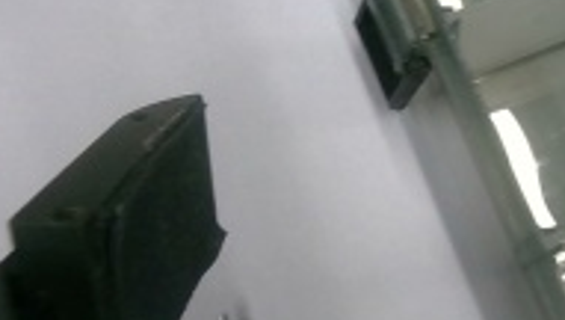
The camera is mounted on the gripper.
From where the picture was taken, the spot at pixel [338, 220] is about 165 mm away.
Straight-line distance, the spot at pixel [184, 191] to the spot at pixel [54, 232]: 24 mm.
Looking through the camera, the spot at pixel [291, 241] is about 167 mm away.
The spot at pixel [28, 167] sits 189 mm from the camera.
